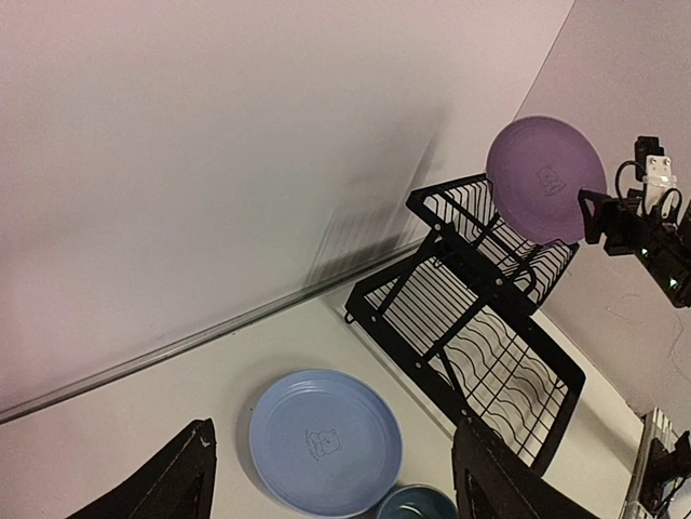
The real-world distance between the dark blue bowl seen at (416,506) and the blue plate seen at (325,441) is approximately 0.146 meters.
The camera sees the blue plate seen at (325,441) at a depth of 0.430 meters.
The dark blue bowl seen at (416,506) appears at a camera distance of 0.377 meters.
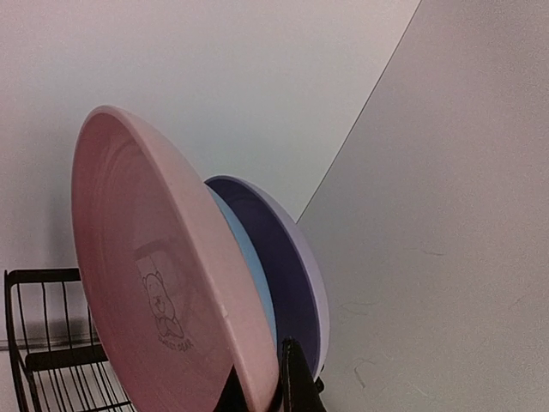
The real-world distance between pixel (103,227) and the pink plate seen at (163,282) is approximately 0.067 meters.
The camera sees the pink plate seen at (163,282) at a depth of 0.135 meters.
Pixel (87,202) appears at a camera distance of 0.166 meters.
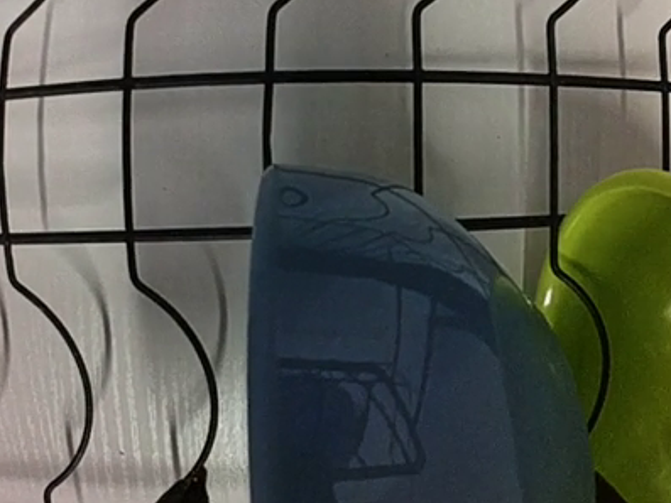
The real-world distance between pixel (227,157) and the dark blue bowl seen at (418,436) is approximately 0.116 meters.
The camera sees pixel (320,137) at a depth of 0.159 meters.
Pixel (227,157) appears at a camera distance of 0.159 meters.
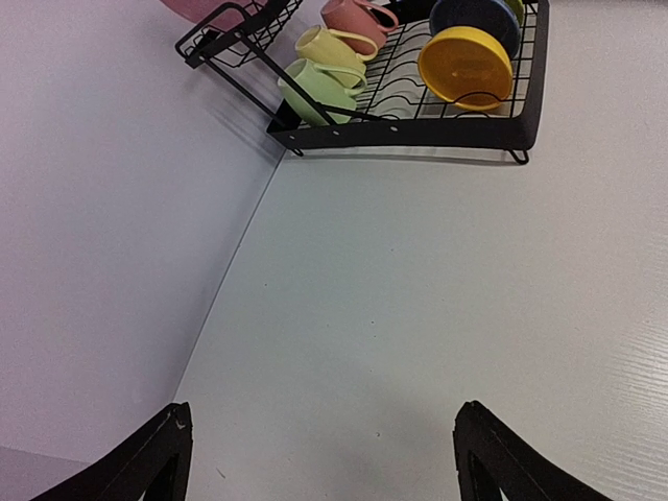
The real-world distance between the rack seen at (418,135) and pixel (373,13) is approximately 0.315 meters.
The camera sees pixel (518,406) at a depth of 0.249 meters.
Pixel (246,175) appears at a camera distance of 0.624 meters.
